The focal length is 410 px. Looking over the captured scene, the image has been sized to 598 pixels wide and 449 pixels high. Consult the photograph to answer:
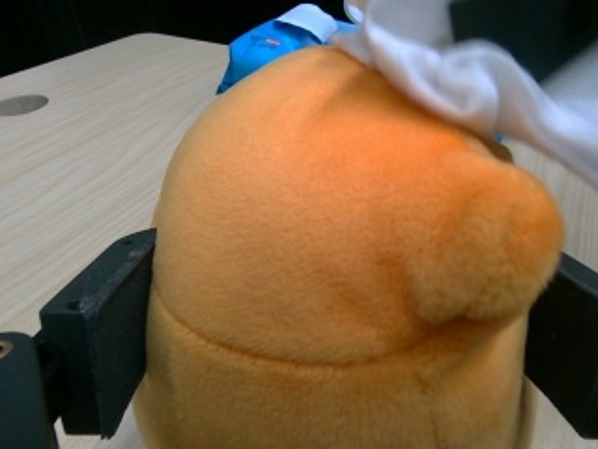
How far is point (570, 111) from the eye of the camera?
0.236 feet

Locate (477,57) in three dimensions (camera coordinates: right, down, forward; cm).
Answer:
(3.1, -2.9, 7.0)

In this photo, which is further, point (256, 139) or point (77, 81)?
point (77, 81)

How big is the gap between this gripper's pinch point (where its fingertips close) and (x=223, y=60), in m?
0.426

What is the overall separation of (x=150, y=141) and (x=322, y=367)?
302mm

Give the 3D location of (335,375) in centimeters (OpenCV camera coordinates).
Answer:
(0.6, 2.3, 6.3)

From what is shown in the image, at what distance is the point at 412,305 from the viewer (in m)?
0.061

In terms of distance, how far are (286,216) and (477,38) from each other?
0.046 metres

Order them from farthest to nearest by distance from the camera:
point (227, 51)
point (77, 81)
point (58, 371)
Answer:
1. point (227, 51)
2. point (77, 81)
3. point (58, 371)

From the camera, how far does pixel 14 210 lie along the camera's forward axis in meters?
0.253

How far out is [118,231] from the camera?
0.787ft

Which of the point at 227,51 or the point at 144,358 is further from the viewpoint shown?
the point at 227,51

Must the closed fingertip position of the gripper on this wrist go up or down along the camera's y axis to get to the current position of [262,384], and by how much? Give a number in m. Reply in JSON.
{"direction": "down", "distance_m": 0.018}

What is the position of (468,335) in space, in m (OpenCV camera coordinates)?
(0.026, 0.017, 0.063)

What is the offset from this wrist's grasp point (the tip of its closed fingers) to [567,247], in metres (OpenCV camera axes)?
(0.149, 0.006, 0.125)

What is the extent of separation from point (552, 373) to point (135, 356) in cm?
7.9

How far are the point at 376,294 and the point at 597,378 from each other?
0.142 feet

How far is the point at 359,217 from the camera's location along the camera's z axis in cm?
6.1

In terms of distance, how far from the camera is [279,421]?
0.216 feet

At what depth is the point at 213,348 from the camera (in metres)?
0.066

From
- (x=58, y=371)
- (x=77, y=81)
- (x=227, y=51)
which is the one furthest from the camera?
(x=227, y=51)

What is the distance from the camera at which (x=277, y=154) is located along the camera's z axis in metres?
0.064

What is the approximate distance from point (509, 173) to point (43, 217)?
26.8cm

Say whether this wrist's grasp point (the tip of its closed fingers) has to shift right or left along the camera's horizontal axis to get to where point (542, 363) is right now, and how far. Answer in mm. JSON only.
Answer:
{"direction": "right", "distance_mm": 41}

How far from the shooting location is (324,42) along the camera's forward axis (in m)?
0.311

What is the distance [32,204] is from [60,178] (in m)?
0.031

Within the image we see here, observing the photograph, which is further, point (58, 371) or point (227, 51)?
point (227, 51)
